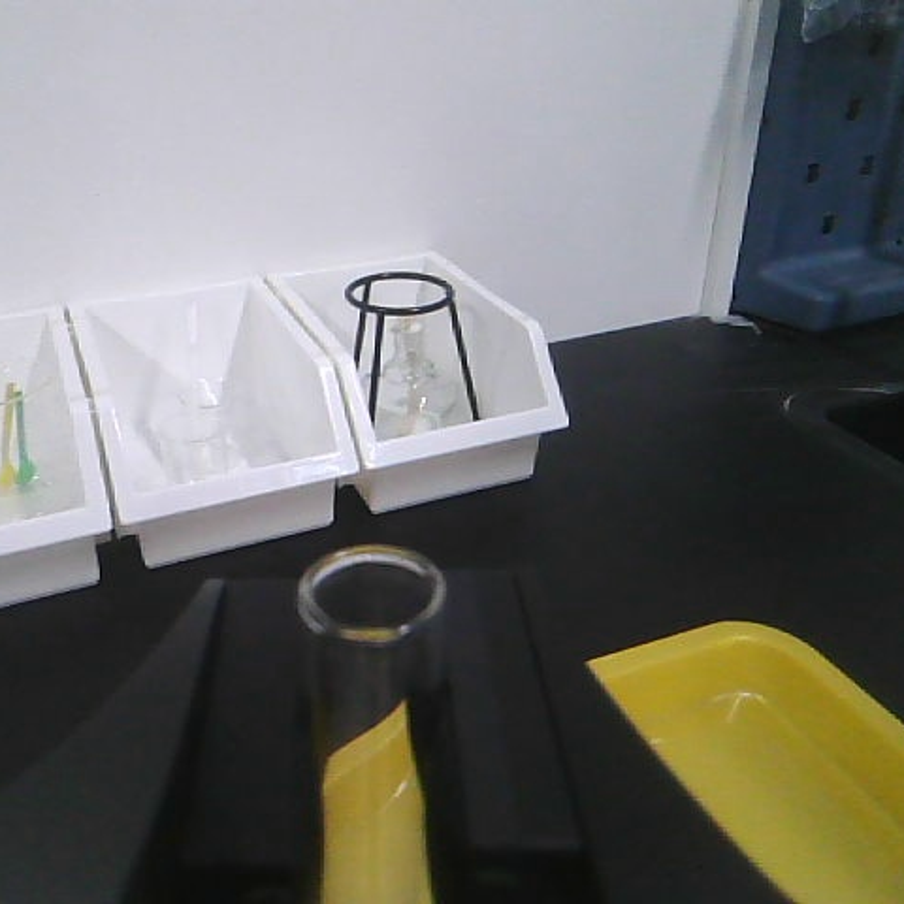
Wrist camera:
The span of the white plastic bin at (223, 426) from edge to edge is 0.154 m.
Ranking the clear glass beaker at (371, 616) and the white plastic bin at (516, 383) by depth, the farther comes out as the white plastic bin.
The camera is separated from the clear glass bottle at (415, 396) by 0.712 m.
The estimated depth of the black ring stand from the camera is 0.747 m.
